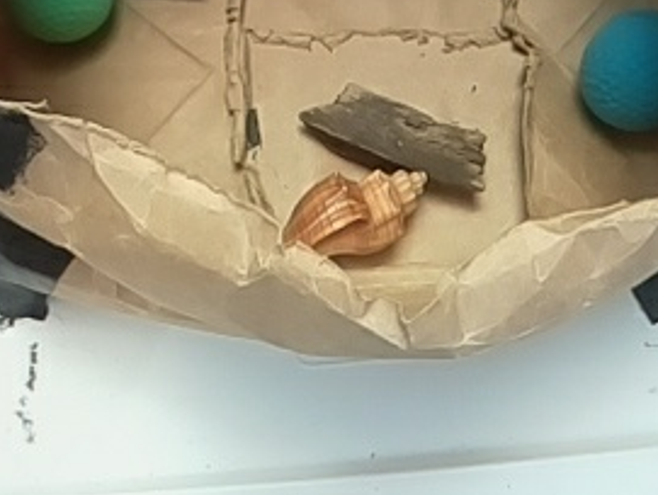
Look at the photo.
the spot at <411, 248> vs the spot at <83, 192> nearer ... the spot at <83, 192>
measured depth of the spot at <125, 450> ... 28cm
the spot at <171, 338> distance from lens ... 29cm
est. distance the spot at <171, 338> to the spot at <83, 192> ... 12cm
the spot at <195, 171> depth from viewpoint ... 30cm
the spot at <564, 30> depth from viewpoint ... 31cm
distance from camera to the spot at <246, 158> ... 30cm
